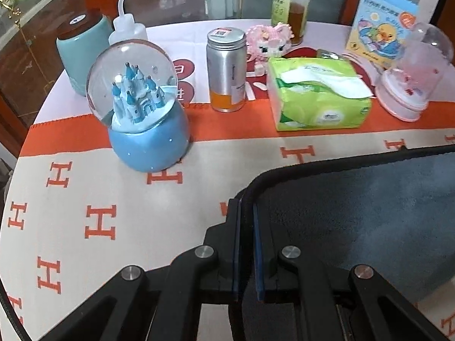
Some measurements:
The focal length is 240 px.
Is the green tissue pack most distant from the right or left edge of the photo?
Left
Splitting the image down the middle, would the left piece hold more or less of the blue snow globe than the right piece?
More
